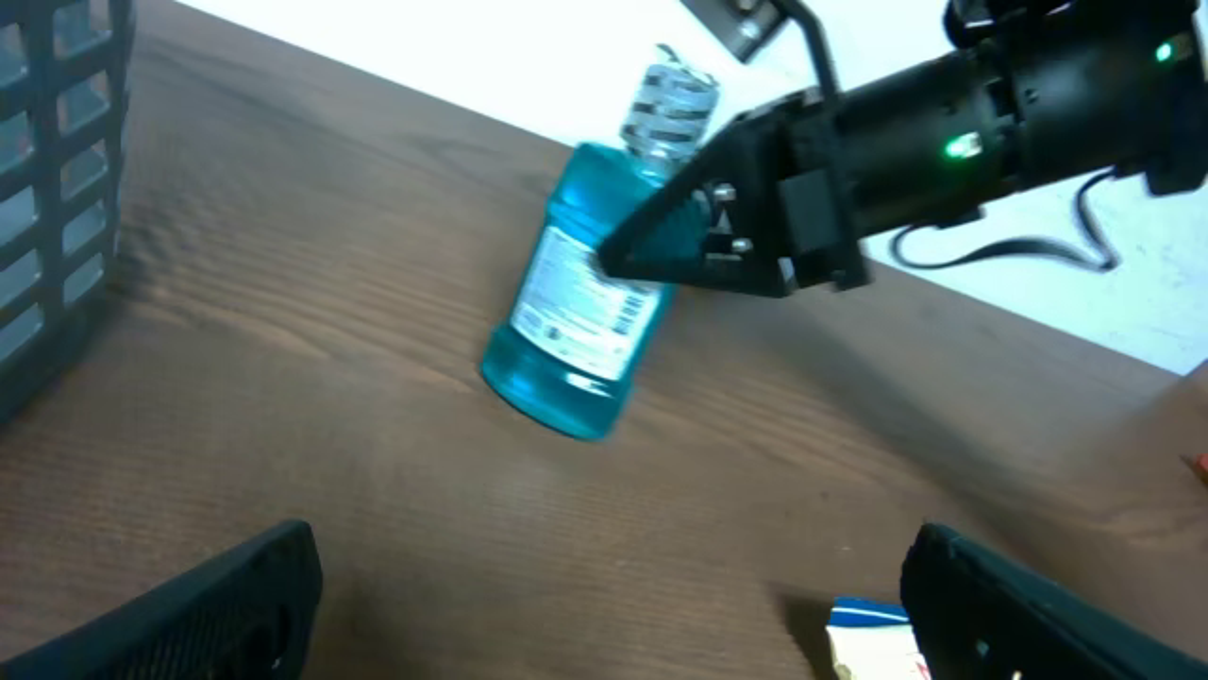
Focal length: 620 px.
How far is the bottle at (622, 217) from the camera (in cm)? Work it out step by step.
Actual span ≈ 17.3 cm
Endpoints: (538, 420), (686, 66)
Span in pixels = √((686 − 538)² + (420 − 66)²) = 384 px
Depth = focal length × actual span / span in pixels = 620 × 17.3 / 384 = 27.9 cm
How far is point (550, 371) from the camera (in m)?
0.29
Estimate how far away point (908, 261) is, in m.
0.71
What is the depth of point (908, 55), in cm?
56.4
